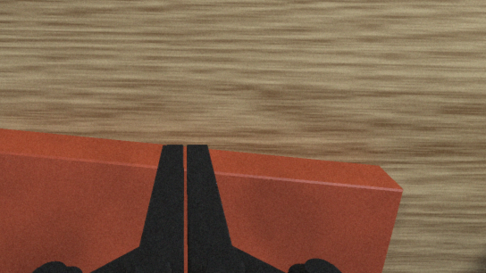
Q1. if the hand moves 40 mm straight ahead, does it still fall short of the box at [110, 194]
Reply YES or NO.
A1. YES

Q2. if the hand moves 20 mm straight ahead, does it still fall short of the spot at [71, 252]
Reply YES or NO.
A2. YES

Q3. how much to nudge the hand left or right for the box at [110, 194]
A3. 3.2 cm left

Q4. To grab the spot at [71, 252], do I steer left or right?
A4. Left

